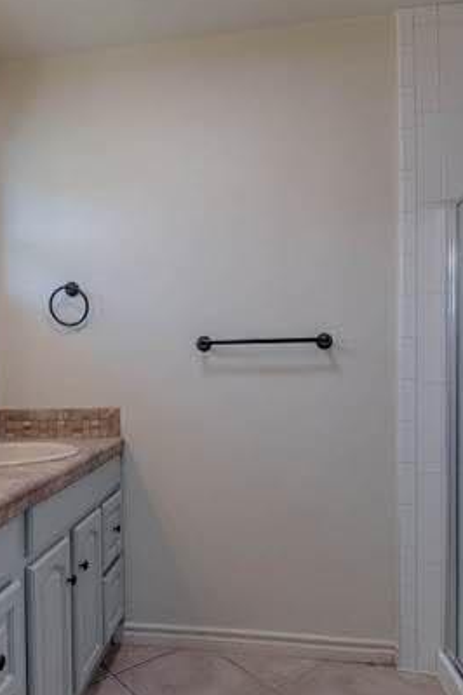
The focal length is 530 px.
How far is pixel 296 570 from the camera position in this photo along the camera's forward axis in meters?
1.94

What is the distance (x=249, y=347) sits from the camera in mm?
2029

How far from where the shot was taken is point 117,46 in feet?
7.17

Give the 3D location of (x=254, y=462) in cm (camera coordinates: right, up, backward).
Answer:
(8, -45, -199)

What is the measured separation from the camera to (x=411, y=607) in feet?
6.06

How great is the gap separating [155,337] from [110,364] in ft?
0.68

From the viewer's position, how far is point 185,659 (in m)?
1.84

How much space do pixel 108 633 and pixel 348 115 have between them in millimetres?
2026

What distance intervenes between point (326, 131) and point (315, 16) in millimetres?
383

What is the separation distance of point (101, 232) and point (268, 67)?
0.84m

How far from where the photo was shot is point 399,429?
1935mm

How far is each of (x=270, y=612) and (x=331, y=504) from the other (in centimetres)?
48

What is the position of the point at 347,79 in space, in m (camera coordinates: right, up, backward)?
(0.39, 0.92, -2.13)

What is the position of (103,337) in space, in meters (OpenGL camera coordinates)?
(-0.51, 0.03, -2.07)

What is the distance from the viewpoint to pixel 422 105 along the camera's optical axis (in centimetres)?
206

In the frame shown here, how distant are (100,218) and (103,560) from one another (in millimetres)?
1277

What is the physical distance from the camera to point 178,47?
2.18m

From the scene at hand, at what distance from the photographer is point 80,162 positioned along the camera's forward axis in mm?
2152
